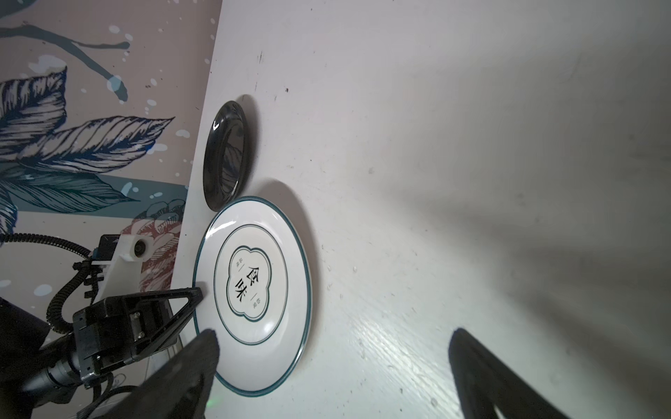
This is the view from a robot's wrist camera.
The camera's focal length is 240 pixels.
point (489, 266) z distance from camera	12 cm
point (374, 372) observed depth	16 cm
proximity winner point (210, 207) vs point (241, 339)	point (241, 339)
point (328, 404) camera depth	18 cm
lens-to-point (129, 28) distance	44 cm
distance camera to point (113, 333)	25 cm
